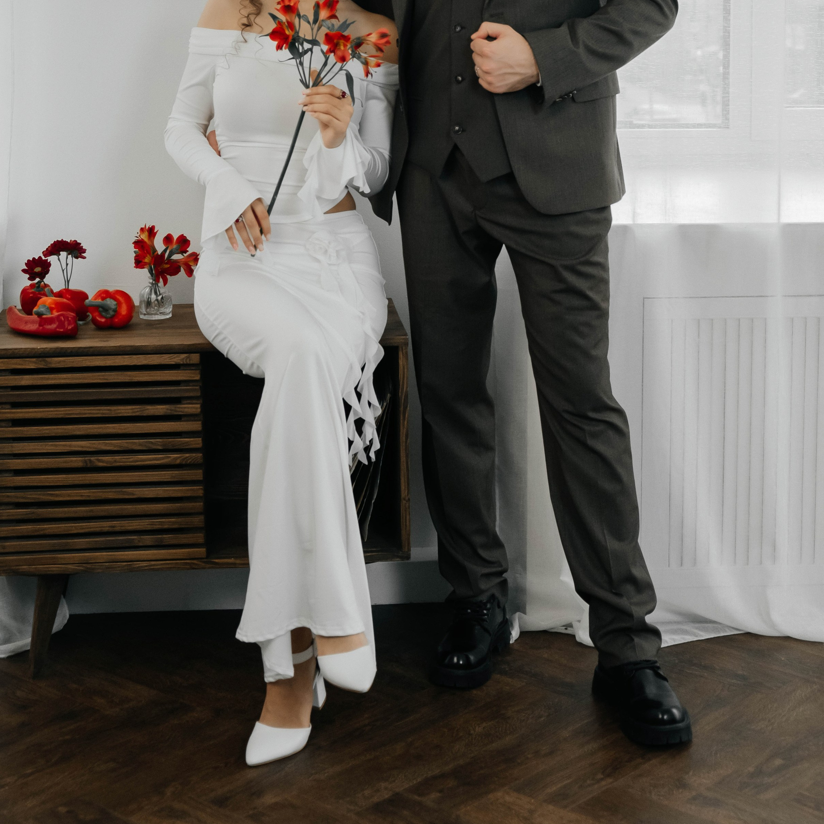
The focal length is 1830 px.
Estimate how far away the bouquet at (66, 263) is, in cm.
365.0
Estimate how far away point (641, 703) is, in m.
3.139
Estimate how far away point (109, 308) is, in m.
3.518
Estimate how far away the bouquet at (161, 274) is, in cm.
363.7
